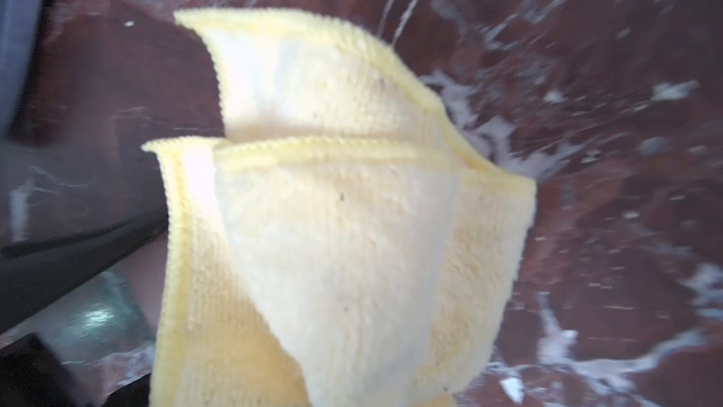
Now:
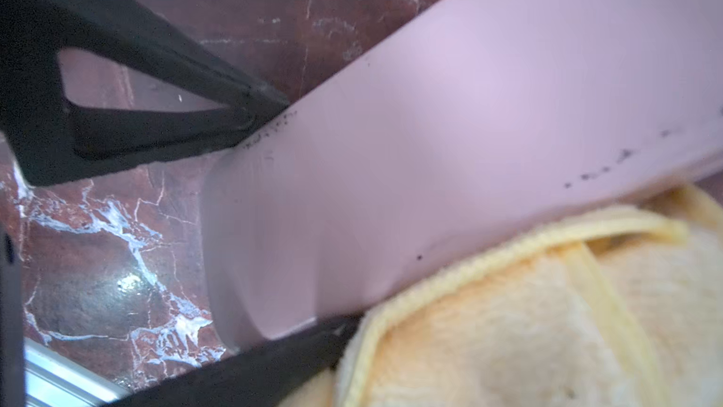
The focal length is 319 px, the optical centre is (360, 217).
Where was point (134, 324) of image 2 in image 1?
[109, 350]
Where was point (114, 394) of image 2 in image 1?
out of view
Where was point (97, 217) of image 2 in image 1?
hidden
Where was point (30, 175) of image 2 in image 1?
moved
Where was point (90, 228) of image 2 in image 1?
hidden
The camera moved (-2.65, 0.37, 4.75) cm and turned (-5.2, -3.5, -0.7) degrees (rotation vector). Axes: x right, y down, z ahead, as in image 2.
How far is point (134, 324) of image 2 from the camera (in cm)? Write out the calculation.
In image 1: (109, 350)
Lens distortion: small, but non-square pixels can throw off triangulation
Depth by eye ~ 18.4 cm
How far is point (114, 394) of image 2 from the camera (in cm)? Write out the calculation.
In image 1: out of view, so can't triangulate
Depth by eye ~ 20.2 cm
